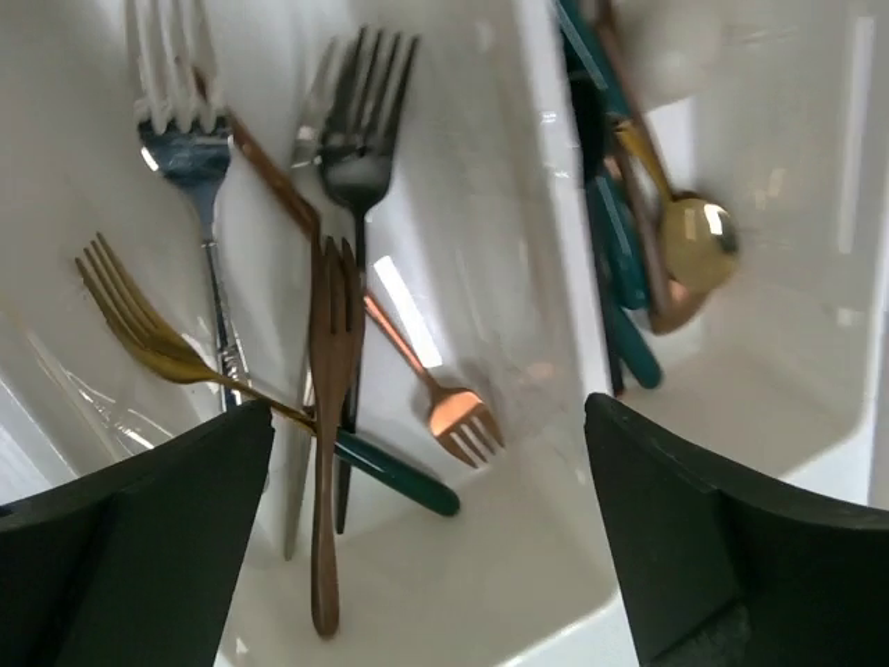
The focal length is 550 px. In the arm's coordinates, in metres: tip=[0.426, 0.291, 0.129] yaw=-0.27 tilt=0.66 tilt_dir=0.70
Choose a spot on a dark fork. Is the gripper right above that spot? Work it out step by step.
Dark fork: at (356, 153)
Spot straight below the gripper: (353, 324)
Error right in the picture ≈ 0.004 m
Error up in the picture ≈ 0.064 m
Picture right, in the arm's axes = (cos(yaw), sin(yaw)) = (cos(-0.27), sin(-0.27)) = (0.964, -0.267)
Picture up, in the arm's axes = (-sin(yaw), cos(yaw)) = (0.267, 0.964)
Move = error right · picture right + error up · picture up = 0.004 · (0.964, -0.267) + 0.064 · (0.267, 0.964) = (0.021, 0.061) m
New position = tip + move = (0.426, 0.291) + (0.021, 0.061) = (0.447, 0.352) m
Distance to move = √(0.021² + 0.061²) = 0.065 m
Lined up (within 0.02 m)? 0.065 ≥ 0.02, so no
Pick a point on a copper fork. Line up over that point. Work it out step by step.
Copper fork: at (461, 420)
Spot straight below the gripper: (353, 324)
Error right in the picture ≈ 0.047 m
Error up in the picture ≈ -0.053 m
Picture right, in the arm's axes = (cos(yaw), sin(yaw)) = (cos(-0.27), sin(-0.27)) = (0.964, -0.267)
Picture up, in the arm's axes = (-sin(yaw), cos(yaw)) = (0.267, 0.964)
Move = error right · picture right + error up · picture up = 0.047 · (0.964, -0.267) + (-0.053) · (0.267, 0.964) = (0.031, -0.064) m
New position = tip + move = (0.426, 0.291) + (0.031, -0.064) = (0.457, 0.227) m
Distance to move = √(0.031² + (-0.064)²) = 0.071 m
Already lined up (within 0.02 m)? 0.071 ≥ 0.02, so no
